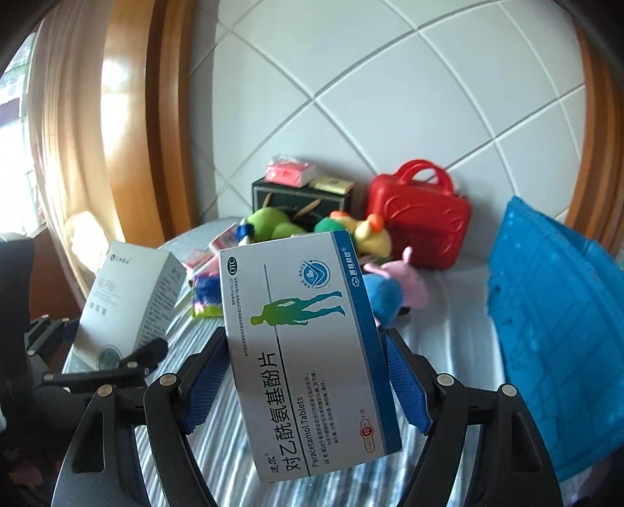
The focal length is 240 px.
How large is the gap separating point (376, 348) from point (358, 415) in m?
0.04

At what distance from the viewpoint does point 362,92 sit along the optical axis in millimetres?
483

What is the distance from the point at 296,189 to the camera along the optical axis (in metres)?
0.53

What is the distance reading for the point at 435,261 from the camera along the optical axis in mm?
580

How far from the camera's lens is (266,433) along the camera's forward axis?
9.0 cm

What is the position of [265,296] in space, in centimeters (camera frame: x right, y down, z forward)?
(-2.1, 1.6, 11.6)

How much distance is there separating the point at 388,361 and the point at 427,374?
3.0 cm

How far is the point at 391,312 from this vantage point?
0.37m

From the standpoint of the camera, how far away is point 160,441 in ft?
0.14

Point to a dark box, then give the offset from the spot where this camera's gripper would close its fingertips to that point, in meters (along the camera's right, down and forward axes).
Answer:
(300, 199), offset (-0.020, -0.183, 0.399)

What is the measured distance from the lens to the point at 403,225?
540mm

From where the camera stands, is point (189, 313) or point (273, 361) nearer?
point (273, 361)

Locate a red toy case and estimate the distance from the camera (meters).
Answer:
(421,218), 0.523 meters

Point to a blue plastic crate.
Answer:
[557,319]

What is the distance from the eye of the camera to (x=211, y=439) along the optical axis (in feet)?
0.80

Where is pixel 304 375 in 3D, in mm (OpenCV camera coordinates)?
(-2, 51, 103)

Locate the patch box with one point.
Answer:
(128, 304)

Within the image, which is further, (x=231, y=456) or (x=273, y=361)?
(x=231, y=456)

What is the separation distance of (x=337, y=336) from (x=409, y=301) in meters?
0.36

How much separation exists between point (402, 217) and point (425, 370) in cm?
50.7

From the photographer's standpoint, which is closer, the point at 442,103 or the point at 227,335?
the point at 227,335
